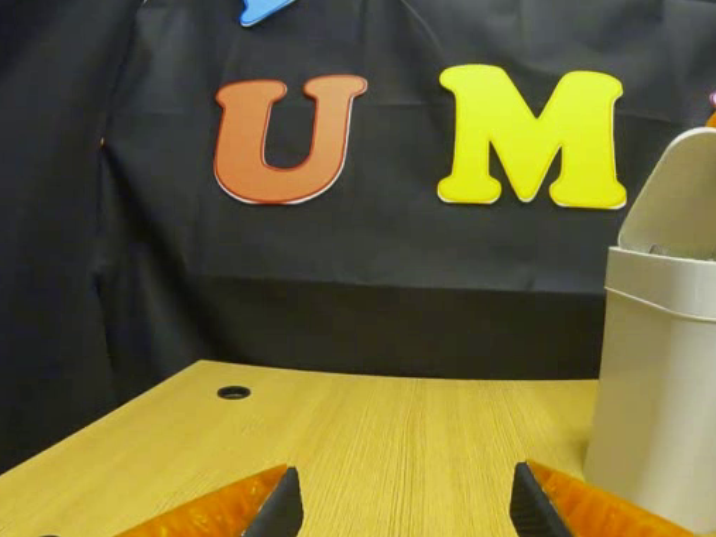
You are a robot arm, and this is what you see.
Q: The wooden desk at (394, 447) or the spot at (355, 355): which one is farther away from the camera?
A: spot at (355, 355)
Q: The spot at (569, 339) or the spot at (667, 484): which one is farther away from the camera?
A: spot at (569, 339)
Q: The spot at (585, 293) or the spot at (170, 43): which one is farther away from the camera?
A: spot at (170, 43)
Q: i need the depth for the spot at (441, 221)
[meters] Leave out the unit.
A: 0.730
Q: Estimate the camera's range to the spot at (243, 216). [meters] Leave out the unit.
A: 0.777
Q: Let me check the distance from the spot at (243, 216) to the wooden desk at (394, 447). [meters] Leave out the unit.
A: 0.509
